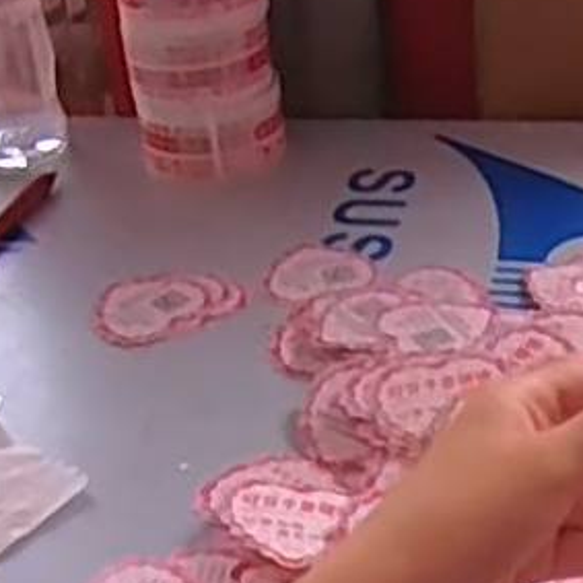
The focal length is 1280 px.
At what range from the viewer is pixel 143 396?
1.923 ft

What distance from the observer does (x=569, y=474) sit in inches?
14.51

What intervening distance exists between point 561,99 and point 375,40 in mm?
125

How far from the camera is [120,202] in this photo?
0.786 meters

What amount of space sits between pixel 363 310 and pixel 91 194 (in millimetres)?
249

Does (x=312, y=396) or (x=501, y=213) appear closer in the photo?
(x=312, y=396)

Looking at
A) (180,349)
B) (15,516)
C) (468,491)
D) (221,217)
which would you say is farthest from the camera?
(221,217)

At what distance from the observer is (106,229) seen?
75.6cm

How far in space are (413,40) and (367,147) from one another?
0.079 meters

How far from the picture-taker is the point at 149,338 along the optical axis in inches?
24.62

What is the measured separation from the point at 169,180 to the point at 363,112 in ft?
0.475

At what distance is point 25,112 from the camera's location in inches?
32.48

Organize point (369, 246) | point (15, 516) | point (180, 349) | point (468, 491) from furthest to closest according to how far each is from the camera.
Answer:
point (369, 246)
point (180, 349)
point (15, 516)
point (468, 491)

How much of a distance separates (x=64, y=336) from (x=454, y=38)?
33.8 centimetres

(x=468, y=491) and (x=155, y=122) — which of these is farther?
(x=155, y=122)

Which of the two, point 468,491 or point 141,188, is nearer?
point 468,491

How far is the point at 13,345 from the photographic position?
642mm

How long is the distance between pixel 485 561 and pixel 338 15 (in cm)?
53.1

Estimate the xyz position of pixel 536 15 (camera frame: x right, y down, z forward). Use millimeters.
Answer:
(153, -172, 798)

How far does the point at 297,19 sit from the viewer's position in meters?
0.836

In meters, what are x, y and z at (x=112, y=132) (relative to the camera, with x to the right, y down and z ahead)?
(-0.121, -0.107, 0.870)

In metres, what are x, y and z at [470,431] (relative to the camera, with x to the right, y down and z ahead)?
(0.052, 0.041, 0.370)

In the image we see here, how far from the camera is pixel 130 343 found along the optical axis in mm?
625
